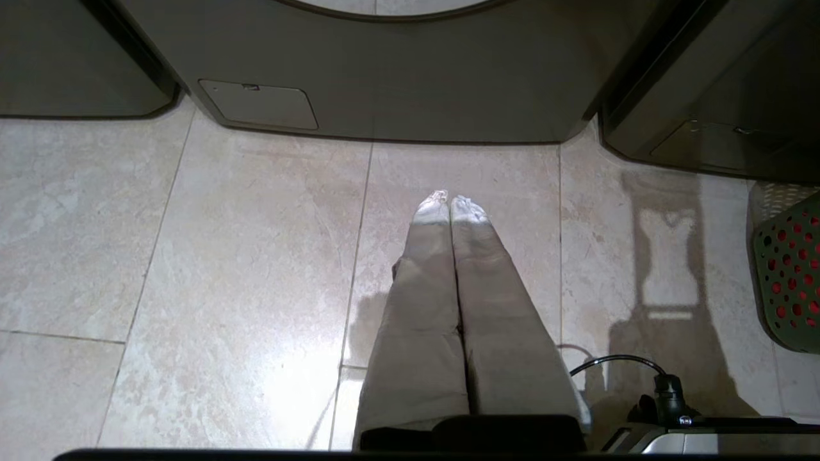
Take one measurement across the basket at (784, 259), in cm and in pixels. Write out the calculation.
Physical size ≈ 20.4 cm
Endpoints: (784, 210), (784, 346)
Apparent size = 346 - 210 = 136 px
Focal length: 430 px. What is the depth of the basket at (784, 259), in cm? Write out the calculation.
Distance from the camera = focal length · physical size / apparent size = 430 · 20.4 / 136 = 64.5 cm
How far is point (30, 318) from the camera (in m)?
0.674
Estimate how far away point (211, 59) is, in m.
0.561
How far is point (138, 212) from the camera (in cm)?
71.1
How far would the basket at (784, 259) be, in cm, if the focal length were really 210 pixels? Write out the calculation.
Distance from the camera = focal length · physical size / apparent size = 210 · 20.4 / 136 = 31.5 cm
